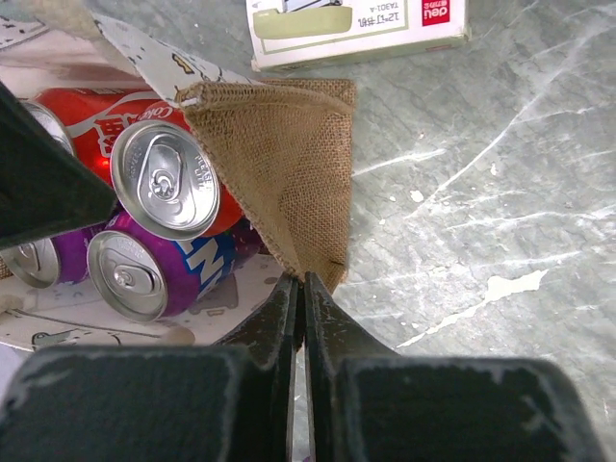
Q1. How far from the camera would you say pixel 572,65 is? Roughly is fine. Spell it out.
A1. Nineteen centimetres.

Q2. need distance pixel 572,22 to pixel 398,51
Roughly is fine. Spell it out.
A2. Eight centimetres.

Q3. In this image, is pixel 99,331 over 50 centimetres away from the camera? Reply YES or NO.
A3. NO.

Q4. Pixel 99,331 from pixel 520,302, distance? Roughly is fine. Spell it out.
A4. Twenty-five centimetres.

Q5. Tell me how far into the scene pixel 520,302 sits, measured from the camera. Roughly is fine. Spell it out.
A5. Twenty-four centimetres.

